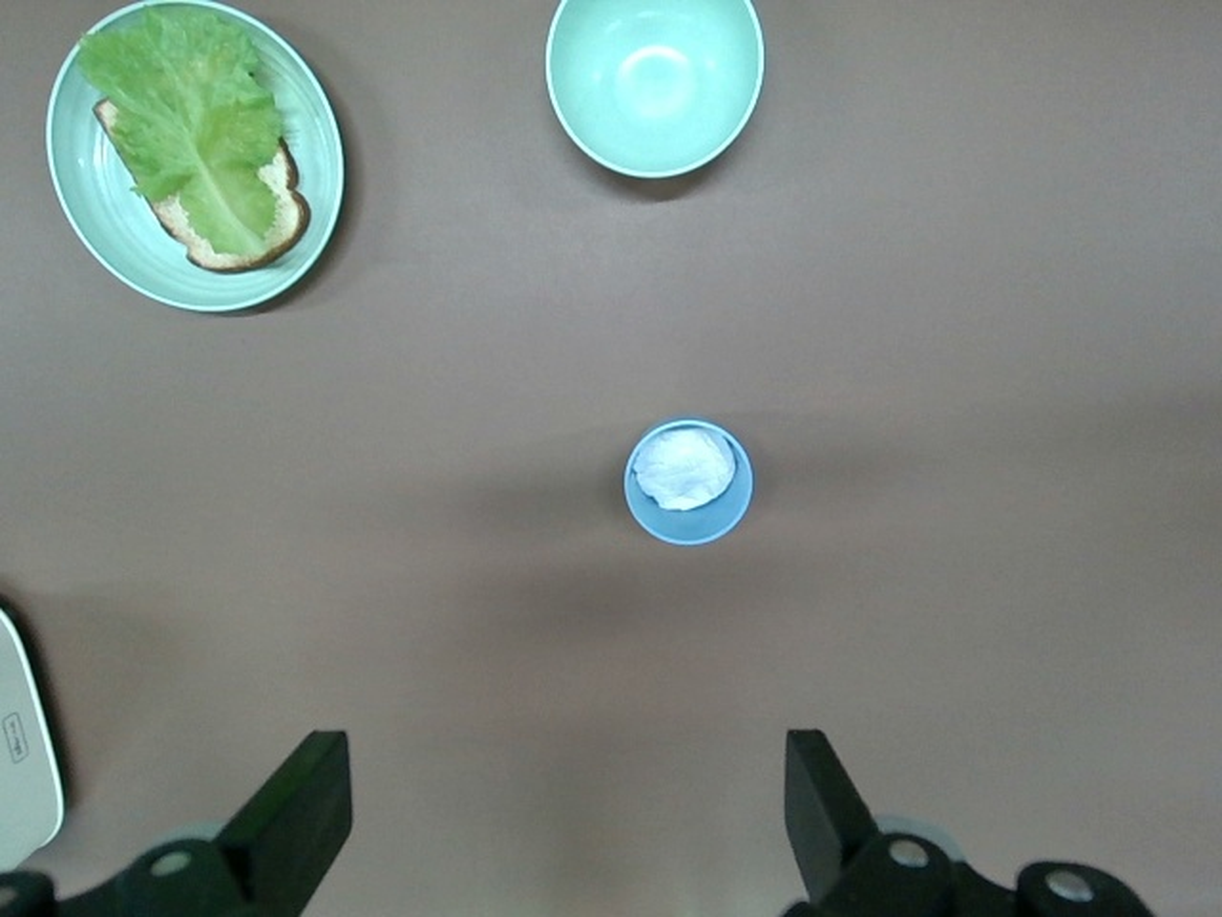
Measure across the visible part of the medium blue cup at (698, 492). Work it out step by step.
Physical span ≈ 9.2 cm
Edge pixels: (643, 437), (732, 526)
Apparent span = sqrt((732 - 643)^2 + (526 - 437)^2) = 126 px
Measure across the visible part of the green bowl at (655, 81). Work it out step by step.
Physical span ≈ 13.5 cm
Edge pixels: (548, 88), (758, 88)
Apparent span = 758 - 548 = 210 px
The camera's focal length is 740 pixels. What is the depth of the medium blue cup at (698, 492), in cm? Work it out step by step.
Depth = focal length * physical span / apparent span = 740 * 9.2 / 126 = 54.0 cm
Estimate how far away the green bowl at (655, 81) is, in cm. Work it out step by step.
Depth = focal length * physical span / apparent span = 740 * 13.5 / 210 = 47.6 cm
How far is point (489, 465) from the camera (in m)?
0.56
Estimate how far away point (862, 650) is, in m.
0.59
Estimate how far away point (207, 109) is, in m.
0.48
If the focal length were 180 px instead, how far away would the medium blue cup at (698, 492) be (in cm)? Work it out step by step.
Depth = focal length * physical span / apparent span = 180 * 9.2 / 126 = 13.1 cm
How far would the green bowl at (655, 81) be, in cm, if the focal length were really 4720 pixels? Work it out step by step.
Depth = focal length * physical span / apparent span = 4720 * 13.5 / 210 = 303.4 cm
